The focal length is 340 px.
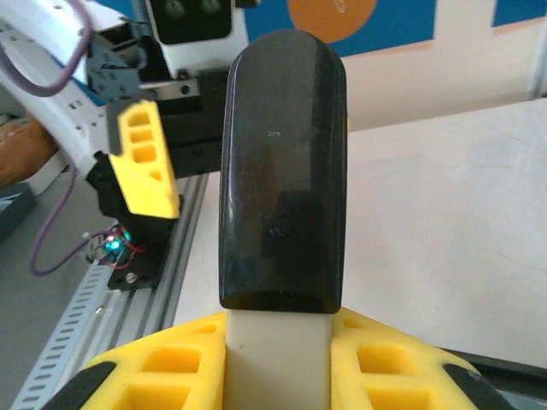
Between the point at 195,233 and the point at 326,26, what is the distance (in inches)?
17.92

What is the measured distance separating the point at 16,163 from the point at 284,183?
770 mm

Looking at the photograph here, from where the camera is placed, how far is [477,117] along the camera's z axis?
25.03 inches

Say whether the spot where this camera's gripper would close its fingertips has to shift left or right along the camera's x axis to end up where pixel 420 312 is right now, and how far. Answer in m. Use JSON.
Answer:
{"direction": "right", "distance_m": 0.146}

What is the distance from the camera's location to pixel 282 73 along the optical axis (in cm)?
7.2

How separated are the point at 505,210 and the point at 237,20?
0.413 m

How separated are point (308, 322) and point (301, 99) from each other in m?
0.046

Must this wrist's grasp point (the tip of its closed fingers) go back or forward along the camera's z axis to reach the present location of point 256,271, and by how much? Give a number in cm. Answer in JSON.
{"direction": "back", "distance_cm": 2.7}

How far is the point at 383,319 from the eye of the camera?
0.334 metres

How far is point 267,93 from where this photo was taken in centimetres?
7.2

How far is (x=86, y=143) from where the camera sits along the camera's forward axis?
15.32 inches

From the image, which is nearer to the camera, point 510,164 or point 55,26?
point 55,26

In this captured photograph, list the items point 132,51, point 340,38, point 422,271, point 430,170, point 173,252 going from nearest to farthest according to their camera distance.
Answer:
point 132,51 < point 422,271 < point 173,252 < point 430,170 < point 340,38

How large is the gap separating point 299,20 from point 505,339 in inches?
23.22

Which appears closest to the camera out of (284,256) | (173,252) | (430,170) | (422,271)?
(284,256)

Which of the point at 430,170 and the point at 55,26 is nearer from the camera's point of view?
the point at 55,26

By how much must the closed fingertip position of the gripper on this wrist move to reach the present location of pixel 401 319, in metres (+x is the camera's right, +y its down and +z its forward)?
(0.127, 0.079, 0.236)

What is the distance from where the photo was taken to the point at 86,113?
0.394 m

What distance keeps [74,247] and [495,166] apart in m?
0.663

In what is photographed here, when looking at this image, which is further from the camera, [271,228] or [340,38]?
[340,38]

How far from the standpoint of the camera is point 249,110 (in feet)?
0.235

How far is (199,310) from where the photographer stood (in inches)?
15.17

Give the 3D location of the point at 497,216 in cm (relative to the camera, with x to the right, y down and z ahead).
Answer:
(28.3, 1.4, 41.8)

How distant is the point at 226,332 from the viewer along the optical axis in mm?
73

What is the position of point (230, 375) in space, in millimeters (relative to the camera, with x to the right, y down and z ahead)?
(-8, 35, 68)

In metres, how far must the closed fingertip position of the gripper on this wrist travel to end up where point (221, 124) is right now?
0.153

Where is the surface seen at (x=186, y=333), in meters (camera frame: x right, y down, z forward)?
(-0.019, 0.028, 0.074)
